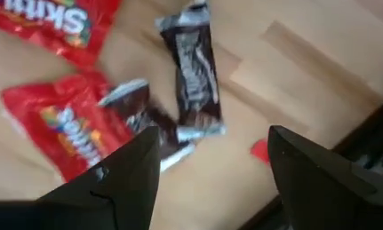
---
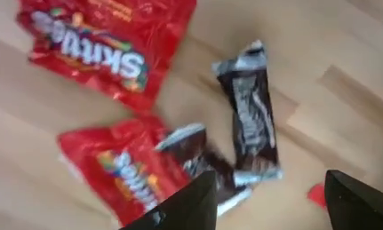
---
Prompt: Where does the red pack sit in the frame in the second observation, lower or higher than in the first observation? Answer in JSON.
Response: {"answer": "lower"}

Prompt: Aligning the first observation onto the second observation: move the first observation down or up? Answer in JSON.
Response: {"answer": "down"}

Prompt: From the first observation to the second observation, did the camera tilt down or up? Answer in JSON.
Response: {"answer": "up"}

